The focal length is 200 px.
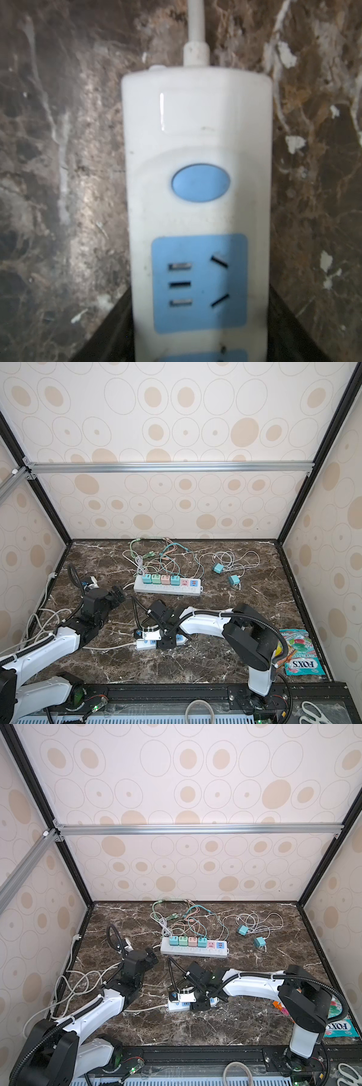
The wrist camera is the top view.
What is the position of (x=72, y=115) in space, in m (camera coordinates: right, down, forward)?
(-0.047, -0.027, 0.094)

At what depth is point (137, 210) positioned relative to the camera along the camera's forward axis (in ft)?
0.223

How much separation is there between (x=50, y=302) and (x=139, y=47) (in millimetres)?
118

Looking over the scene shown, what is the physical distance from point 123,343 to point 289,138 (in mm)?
106

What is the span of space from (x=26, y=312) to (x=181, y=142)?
108mm

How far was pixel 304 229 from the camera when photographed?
101mm

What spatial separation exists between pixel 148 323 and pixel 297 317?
0.285 ft

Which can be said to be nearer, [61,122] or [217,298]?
[217,298]

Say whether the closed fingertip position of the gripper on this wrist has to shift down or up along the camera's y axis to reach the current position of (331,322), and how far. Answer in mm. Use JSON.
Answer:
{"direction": "down", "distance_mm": 26}

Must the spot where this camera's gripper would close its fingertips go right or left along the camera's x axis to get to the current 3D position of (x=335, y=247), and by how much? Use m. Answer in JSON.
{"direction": "right", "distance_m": 0.076}

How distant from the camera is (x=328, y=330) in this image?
0.108 metres

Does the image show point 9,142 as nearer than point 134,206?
No

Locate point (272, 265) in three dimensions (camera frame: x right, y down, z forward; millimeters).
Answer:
(49, 41, 103)

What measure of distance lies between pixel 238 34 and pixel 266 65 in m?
0.018

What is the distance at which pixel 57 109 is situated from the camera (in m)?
0.094

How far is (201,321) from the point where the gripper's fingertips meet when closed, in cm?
2.4

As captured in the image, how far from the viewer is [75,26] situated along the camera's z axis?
9.0cm

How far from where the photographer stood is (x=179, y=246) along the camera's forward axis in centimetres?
6.8

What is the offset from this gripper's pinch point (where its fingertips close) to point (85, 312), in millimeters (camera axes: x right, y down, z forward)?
(-54, 11, 10)

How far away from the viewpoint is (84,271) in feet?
0.335

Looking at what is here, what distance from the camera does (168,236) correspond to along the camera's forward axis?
6.8 centimetres

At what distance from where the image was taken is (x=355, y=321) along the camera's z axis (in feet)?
0.354

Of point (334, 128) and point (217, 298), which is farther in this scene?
point (334, 128)

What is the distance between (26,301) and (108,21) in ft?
0.410

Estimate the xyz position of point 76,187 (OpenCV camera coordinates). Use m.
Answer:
(-0.047, 0.003, 0.098)
